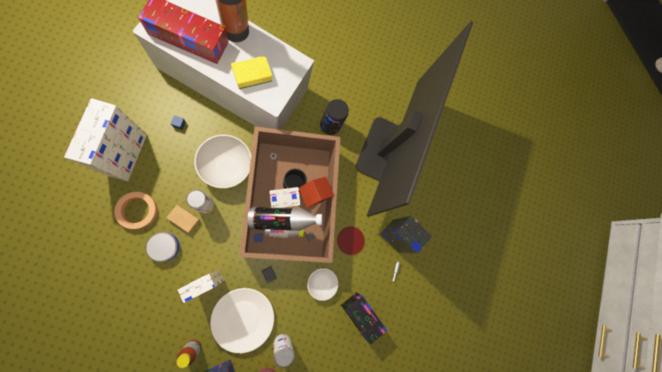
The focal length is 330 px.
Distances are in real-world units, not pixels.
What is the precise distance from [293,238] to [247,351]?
0.351 meters

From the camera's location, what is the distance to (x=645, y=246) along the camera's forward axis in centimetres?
112.2

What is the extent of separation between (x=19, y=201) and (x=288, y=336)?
86.6cm

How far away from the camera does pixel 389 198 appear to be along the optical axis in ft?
2.835

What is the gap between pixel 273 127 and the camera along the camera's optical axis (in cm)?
102.2

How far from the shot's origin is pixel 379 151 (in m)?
1.126

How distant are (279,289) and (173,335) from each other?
1.057ft

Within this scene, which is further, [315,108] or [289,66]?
[315,108]

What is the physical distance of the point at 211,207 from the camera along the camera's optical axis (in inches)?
39.41

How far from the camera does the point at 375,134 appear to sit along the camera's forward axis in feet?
3.811

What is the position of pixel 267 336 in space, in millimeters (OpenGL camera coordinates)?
(-186, -444, -969)

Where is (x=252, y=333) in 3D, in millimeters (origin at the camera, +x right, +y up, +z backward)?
(-234, -439, -982)

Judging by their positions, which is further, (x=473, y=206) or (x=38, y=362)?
(x=473, y=206)

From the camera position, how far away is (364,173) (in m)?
1.130

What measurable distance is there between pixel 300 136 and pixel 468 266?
0.728m

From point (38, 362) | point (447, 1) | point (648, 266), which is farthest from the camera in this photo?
point (447, 1)

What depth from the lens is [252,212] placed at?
0.926 metres
